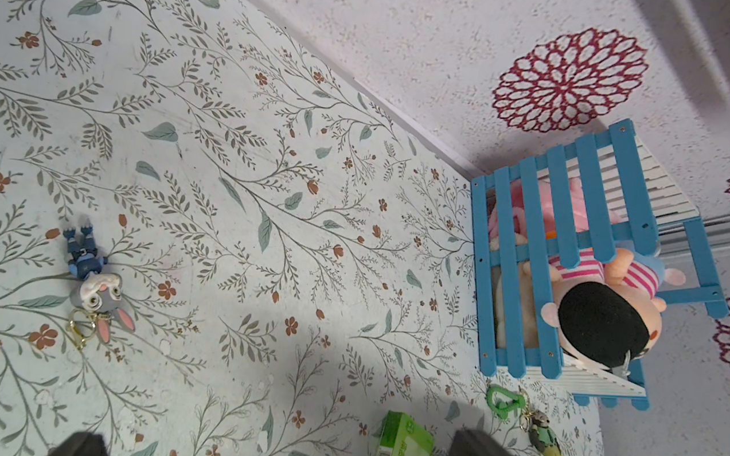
[request] Looking at this photo, what's the depth of the rabbit keychain at pixel (96, 285)?
[reply] 23 centimetres
[request] Looking at this photo, what's the depth of the spot at pixel (20, 382)?
[reply] 21 centimetres
[request] Looking at this photo, what's the depth of the spot at pixel (574, 219)?
[reply] 59 centimetres
[request] Looking at this photo, what's the depth of the spot at pixel (430, 42)?
[reply] 54 centimetres
[request] Looking at this photo, what's the depth of the spot at pixel (643, 262)?
[reply] 67 centimetres
[request] Looking at this photo, what's the depth of the spot at pixel (192, 453)?
[reply] 28 centimetres
[request] Measure how far the rabbit keychain at pixel (96, 285) and the spot at pixel (20, 382) are from each other.
[reply] 7 centimetres
